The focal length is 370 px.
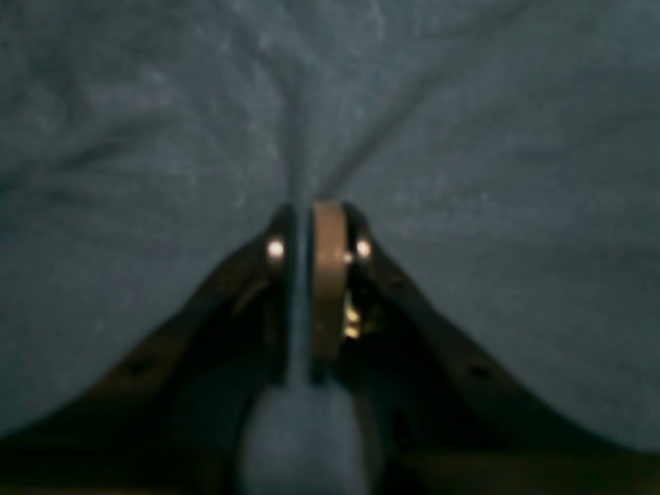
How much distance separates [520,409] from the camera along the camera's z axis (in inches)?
2.32

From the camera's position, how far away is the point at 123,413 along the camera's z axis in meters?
0.052

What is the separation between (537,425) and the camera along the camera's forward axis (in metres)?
0.056

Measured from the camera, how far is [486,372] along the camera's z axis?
66 millimetres

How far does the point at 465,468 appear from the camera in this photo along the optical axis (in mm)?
42

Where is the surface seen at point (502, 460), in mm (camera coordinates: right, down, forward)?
(19, 24, 43)

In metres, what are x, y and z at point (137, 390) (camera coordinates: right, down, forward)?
(-0.030, 0.022, 0.056)

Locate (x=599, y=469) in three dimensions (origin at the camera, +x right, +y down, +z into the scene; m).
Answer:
(0.030, 0.025, 0.043)

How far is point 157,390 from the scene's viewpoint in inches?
2.22

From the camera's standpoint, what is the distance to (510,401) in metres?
0.060

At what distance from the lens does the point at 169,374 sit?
59mm

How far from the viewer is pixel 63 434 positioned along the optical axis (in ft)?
0.158
